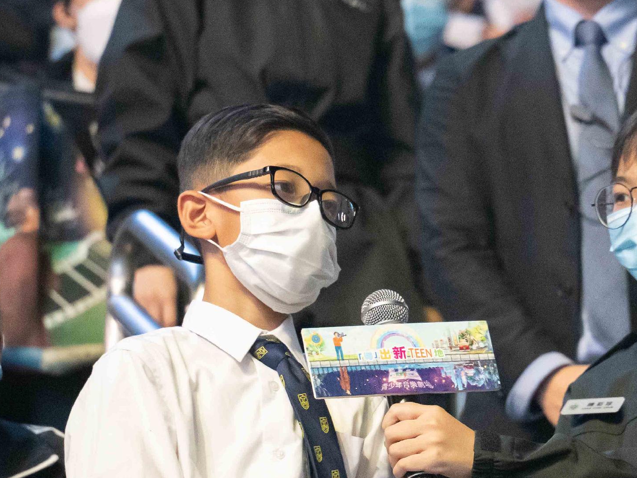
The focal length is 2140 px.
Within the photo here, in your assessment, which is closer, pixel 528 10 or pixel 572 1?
pixel 572 1

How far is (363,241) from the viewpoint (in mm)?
4948

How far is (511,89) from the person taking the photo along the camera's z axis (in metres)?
4.77

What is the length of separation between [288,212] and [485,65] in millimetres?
1411

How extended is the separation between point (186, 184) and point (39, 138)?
71.1 inches

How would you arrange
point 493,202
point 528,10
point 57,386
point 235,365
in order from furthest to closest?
1. point 528,10
2. point 57,386
3. point 493,202
4. point 235,365

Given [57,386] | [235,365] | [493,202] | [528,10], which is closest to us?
[235,365]

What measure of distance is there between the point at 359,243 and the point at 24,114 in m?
1.03

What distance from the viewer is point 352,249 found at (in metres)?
4.94

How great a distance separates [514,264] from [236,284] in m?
1.14

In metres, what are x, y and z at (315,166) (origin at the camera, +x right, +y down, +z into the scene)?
(-0.01, -0.12, 3.66)

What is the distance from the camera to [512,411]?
427cm

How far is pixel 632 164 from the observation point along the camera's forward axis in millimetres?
3859

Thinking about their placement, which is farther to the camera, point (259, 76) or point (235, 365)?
point (259, 76)

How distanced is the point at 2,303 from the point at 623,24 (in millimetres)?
1659

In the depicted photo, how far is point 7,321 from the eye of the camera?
5240mm

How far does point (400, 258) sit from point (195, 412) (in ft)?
5.24

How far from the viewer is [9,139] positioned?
212 inches

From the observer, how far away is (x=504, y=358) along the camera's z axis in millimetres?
4345

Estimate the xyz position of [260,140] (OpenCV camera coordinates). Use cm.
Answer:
(-10, -17, 364)

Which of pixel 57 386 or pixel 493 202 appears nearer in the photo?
pixel 493 202

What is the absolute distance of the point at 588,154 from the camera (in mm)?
4650

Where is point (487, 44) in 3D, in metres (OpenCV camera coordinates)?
(0.39, -0.45, 4.93)
